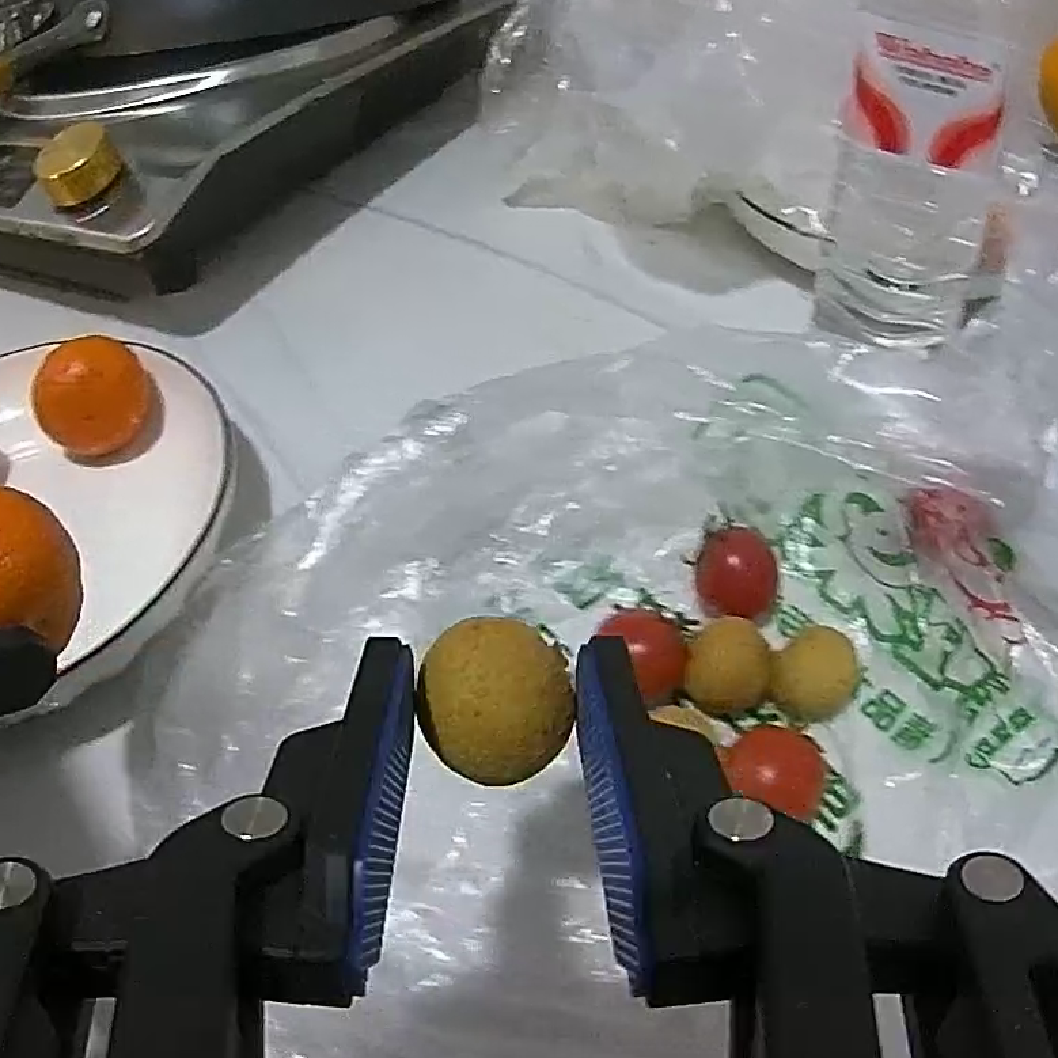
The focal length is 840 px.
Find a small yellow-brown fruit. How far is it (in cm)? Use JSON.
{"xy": [495, 701], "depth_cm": 11.2}
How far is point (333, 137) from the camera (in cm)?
45.6
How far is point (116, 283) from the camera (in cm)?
39.4
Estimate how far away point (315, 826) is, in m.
0.08
